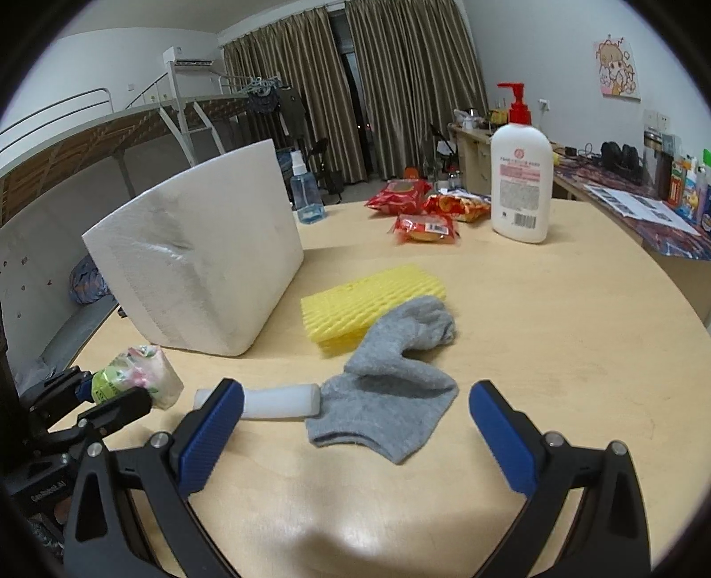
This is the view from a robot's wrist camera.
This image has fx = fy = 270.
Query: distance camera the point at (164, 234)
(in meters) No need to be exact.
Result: approximately 0.15 meters
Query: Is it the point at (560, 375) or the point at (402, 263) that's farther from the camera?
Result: the point at (402, 263)
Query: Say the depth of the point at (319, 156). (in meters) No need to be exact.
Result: approximately 2.68 meters
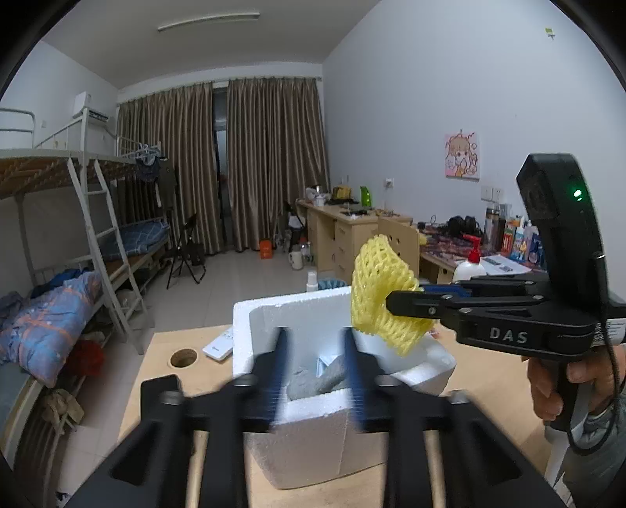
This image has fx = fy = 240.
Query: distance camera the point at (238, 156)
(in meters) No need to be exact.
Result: approximately 3.08 meters
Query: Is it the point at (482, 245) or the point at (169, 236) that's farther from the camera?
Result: the point at (169, 236)
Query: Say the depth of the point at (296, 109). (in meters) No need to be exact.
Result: approximately 3.04 meters
